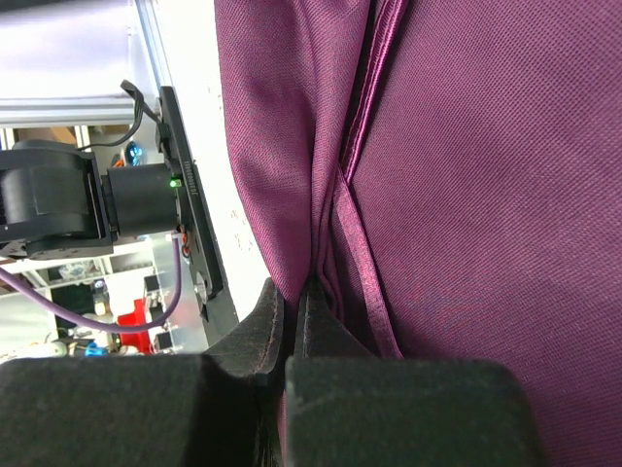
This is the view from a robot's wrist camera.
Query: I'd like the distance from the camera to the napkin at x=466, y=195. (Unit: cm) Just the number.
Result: 8.7
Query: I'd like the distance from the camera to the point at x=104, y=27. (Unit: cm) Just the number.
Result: 49.6
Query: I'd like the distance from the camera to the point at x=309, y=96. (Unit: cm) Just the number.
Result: 12.0
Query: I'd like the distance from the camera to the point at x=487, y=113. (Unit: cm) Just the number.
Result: 7.9
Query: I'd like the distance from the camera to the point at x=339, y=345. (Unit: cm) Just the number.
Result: 8.2
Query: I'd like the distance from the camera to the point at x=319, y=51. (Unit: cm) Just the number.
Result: 10.9
